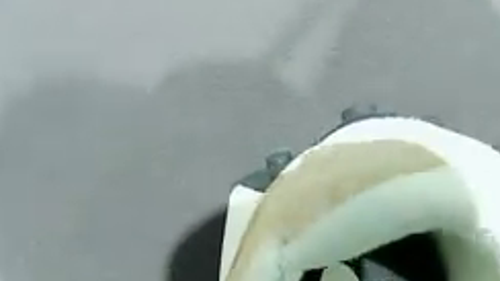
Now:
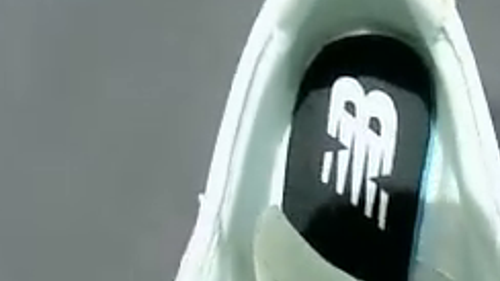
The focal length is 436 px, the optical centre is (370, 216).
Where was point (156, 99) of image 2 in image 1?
[28, 275]
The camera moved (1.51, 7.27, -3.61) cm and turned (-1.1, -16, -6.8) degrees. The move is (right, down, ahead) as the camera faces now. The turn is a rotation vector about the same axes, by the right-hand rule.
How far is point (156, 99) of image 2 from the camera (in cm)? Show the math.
Match in image 1: (28, 275)
Lens distortion: too large to triangulate
Depth by eye ≈ 21.7 cm
